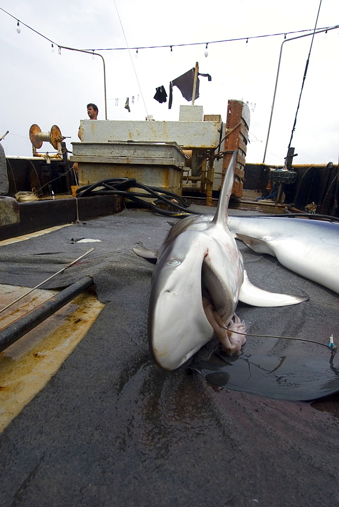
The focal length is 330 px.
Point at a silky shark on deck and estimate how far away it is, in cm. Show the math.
Position in the image: (200, 287)
Edges: (176, 367), (235, 151)
Size in pixels = sqrt((235 - 176)**2 + (367 - 151)**2) = 224 px
Actual size ~ 69.4 cm
Depth = focal length * actual size / size in pixels = 330 * 69.4 / 224 = 102.2 cm
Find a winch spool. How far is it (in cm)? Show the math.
Position in the image: (46, 137)
Edges: (29, 133), (61, 145)
Size in pixels = sqrt((61 - 29)**2 + (145 - 133)**2) = 34 px
Actual size ~ 50.1 cm
Depth = focal length * actual size / size in pixels = 330 * 50.1 / 34 = 486.3 cm
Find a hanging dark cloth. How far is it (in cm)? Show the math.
Position in the image: (186, 85)
Edges: (168, 99), (208, 74)
Size in pixels = sqrt((208 - 168)**2 + (99 - 74)**2) = 47 px
Actual size ~ 71.7 cm
Depth = focal length * actual size / size in pixels = 330 * 71.7 / 47 = 503.4 cm
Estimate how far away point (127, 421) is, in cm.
91.7
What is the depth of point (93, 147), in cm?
289.9
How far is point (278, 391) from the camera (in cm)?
96.7
